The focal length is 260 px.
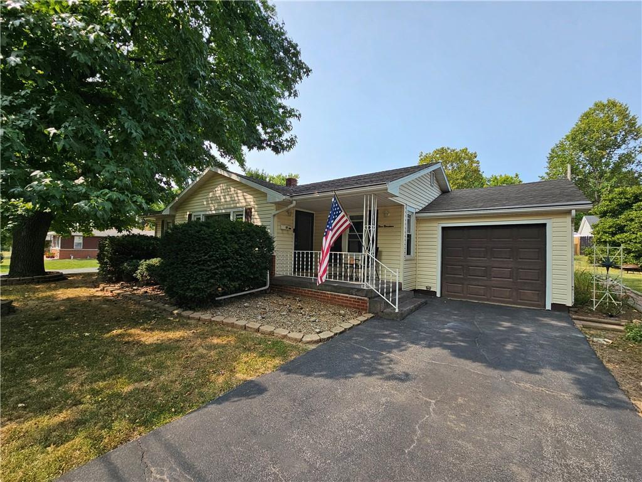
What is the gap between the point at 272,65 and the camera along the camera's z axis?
367 inches

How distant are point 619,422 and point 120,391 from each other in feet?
16.5

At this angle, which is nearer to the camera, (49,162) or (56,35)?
(56,35)

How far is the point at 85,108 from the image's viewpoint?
14.3 feet

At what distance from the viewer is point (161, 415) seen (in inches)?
97.4

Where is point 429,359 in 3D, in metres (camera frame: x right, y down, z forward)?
(1.58, 1.73, 3.83)

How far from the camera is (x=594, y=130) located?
25.6 meters

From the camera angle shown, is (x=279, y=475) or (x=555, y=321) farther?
(x=555, y=321)

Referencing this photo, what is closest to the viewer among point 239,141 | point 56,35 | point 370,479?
point 370,479

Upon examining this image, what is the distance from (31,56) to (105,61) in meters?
0.85

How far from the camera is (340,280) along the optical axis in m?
7.69

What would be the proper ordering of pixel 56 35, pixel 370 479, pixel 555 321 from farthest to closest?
pixel 555 321, pixel 56 35, pixel 370 479

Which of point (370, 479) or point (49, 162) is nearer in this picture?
point (370, 479)

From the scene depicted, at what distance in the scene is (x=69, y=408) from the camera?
2562 mm

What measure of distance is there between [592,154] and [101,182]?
125ft

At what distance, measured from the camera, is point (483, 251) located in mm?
7645

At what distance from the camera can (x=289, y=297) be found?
756 centimetres

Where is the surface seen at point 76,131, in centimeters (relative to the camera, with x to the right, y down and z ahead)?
(-390, -175, 420)

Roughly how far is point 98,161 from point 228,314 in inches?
146

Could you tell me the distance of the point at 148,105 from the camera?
16.3 feet

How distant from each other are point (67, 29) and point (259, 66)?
16.3ft

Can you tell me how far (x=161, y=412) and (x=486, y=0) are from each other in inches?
419

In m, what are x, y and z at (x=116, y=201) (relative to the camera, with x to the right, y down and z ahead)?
(-3.25, -0.63, 4.18)
